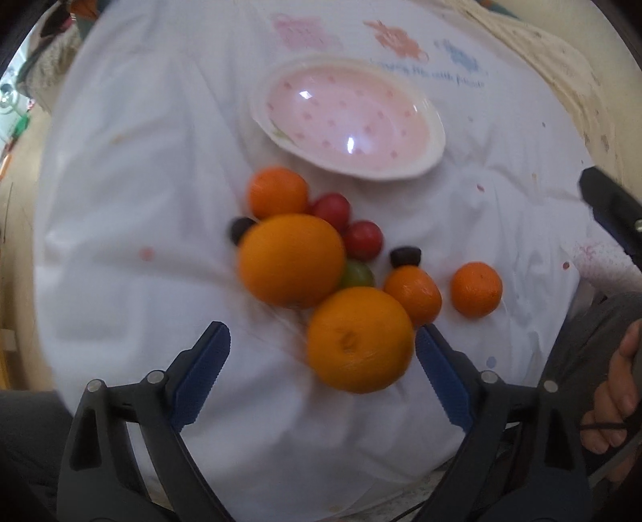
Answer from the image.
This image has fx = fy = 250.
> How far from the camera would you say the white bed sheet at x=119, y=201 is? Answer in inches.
5.5
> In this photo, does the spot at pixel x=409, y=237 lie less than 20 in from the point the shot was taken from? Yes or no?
Yes
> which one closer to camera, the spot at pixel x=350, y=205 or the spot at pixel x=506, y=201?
spot at pixel x=350, y=205
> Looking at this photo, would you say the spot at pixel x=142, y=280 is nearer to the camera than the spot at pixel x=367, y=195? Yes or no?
Yes
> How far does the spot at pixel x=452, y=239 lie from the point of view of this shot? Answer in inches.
7.6
